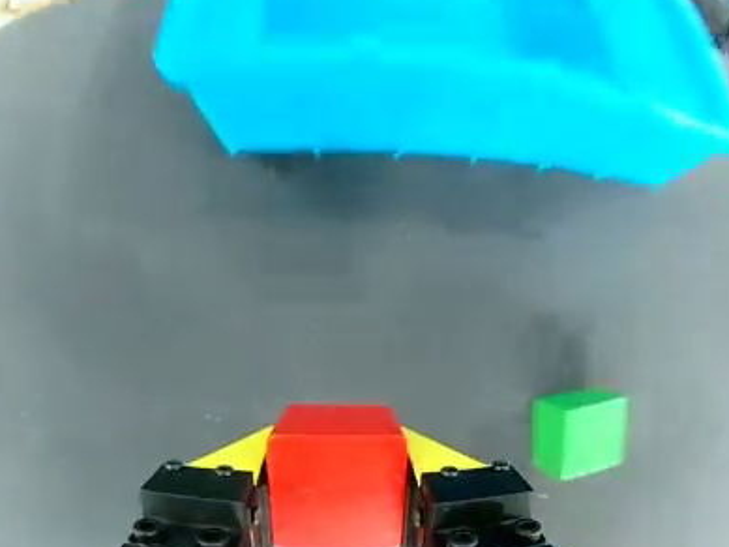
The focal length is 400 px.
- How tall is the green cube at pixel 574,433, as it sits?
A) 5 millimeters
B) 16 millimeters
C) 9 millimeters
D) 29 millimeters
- D
